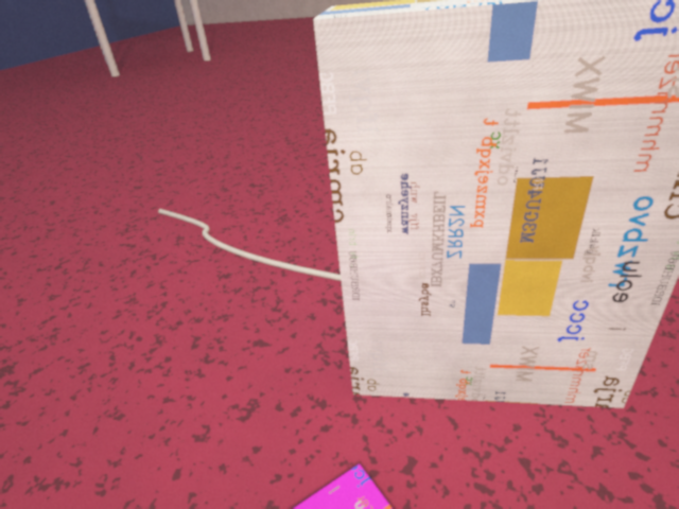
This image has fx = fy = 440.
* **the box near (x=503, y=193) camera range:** 25.9cm.
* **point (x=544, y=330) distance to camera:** 31.1cm.
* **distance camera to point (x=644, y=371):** 37.2cm.
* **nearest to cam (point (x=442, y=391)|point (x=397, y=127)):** Point (x=397, y=127).
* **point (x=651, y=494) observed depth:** 29.0cm.
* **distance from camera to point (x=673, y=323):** 41.3cm.
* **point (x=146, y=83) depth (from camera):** 161.8cm.
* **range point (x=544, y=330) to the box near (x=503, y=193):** 11.4cm.
